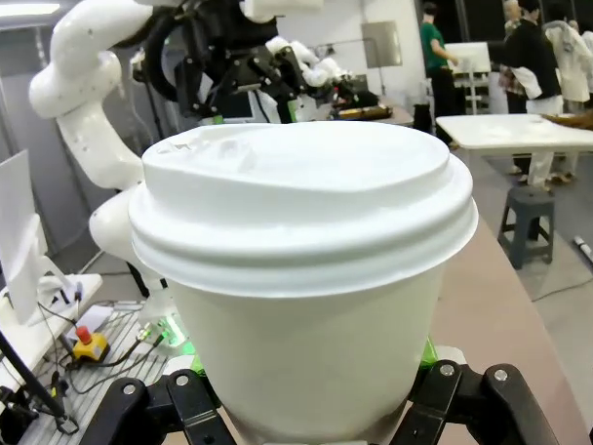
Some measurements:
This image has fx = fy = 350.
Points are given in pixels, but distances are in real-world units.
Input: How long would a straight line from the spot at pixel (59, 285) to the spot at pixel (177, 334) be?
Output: Somewhere around 510 mm.
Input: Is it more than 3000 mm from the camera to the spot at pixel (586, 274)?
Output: no
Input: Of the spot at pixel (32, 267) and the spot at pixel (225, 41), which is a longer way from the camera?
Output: The spot at pixel (32, 267) is more distant.
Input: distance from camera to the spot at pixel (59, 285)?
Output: 962 mm from the camera.
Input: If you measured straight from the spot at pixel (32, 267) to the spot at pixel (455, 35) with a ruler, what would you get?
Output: That's roughly 6432 mm.
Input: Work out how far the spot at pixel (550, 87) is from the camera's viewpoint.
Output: The depth is 2111 mm.
